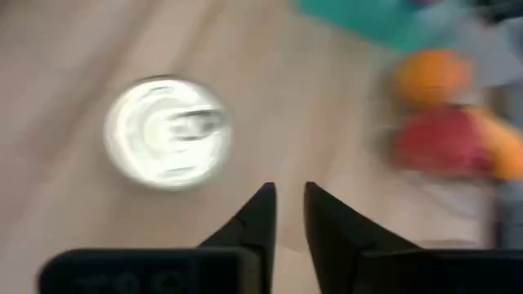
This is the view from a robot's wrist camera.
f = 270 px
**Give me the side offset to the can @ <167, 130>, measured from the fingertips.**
0.088 meters to the left to line up with the can @ <167, 130>.

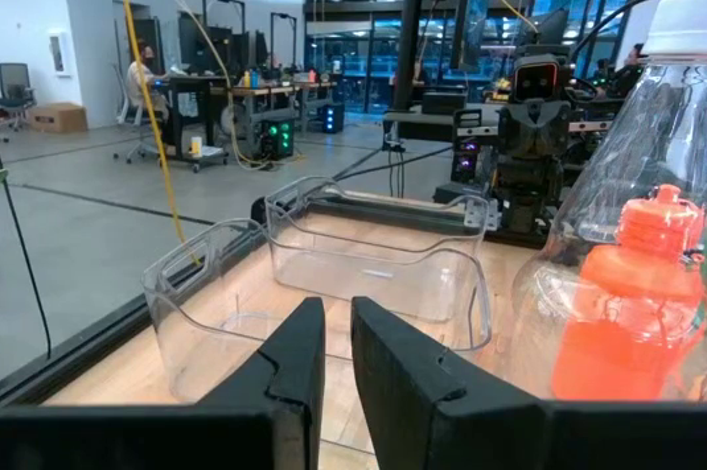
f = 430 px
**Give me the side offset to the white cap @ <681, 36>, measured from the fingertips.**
0.126 meters to the right to line up with the white cap @ <681, 36>.

